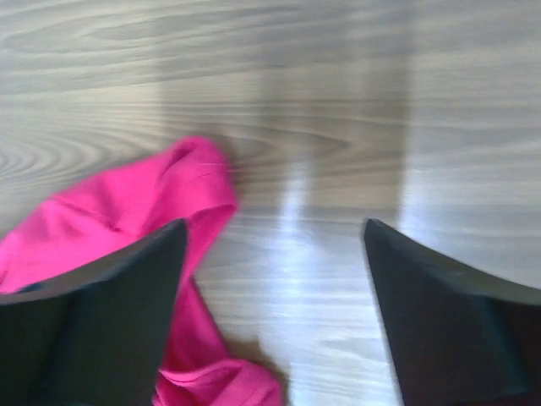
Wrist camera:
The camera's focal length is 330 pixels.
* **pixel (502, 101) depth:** 16.6 centimetres
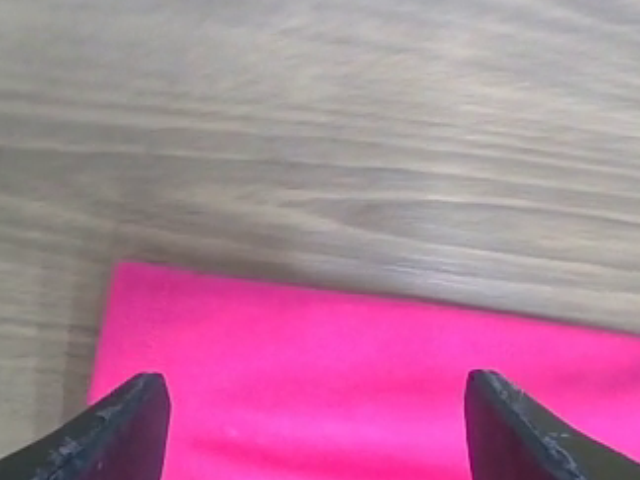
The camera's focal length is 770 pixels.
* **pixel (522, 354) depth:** 22.5 centimetres
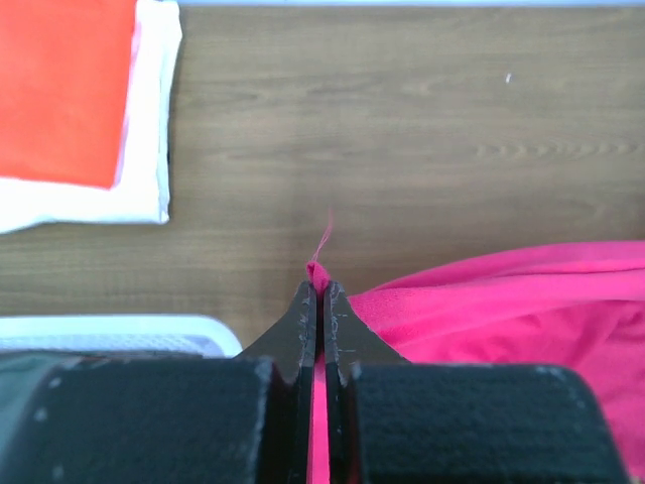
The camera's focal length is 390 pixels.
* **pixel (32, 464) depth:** 2.9 centimetres
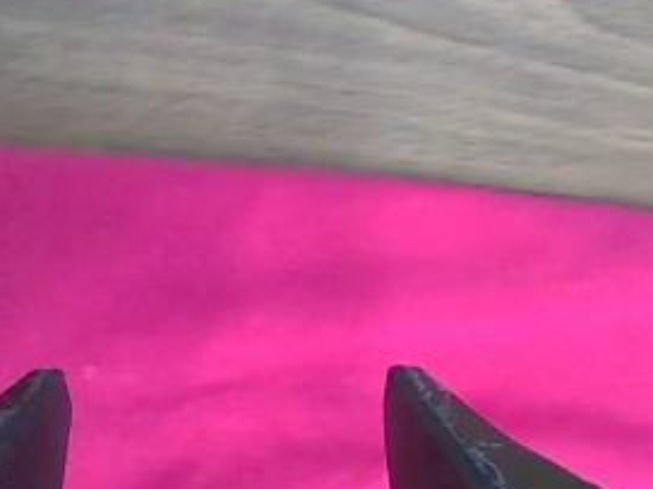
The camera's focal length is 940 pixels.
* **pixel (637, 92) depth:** 22.8 centimetres
